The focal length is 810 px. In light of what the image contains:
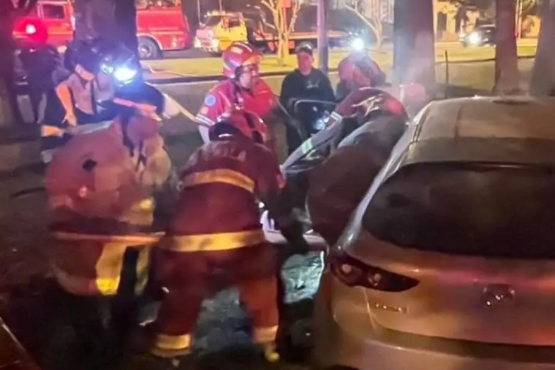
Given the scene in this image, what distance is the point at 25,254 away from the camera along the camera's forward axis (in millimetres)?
5991

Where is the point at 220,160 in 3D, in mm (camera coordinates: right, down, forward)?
(-285, -123, 4046)

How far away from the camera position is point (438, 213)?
3317mm

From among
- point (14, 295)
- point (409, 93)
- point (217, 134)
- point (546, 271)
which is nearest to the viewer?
point (546, 271)

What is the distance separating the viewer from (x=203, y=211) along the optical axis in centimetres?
405

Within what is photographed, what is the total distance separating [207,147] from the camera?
13.5 ft

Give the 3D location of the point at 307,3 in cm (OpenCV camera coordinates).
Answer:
(22, -134, 605)

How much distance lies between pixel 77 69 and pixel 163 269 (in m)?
2.05

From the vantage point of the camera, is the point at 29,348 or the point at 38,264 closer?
the point at 29,348

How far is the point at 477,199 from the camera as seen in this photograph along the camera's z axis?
3350 mm

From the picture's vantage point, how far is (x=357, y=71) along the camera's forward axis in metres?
6.41

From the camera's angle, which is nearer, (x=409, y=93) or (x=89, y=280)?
(x=89, y=280)

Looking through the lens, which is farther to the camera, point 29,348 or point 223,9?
point 223,9

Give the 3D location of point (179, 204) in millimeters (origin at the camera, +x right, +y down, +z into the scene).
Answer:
(-499, 101, 4112)

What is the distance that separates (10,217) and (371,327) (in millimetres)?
3677

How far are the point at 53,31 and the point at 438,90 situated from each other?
9.87 ft

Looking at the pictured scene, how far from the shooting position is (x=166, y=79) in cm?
580

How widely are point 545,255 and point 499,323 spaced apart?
1.03 ft

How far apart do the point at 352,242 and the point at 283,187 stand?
1255 mm

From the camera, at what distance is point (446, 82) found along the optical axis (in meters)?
6.55

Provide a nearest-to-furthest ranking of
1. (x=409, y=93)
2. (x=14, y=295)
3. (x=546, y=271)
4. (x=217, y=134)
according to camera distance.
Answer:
(x=546, y=271) < (x=217, y=134) < (x=14, y=295) < (x=409, y=93)

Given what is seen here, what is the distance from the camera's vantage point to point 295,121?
251 inches

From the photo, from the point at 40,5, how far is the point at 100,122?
876 millimetres
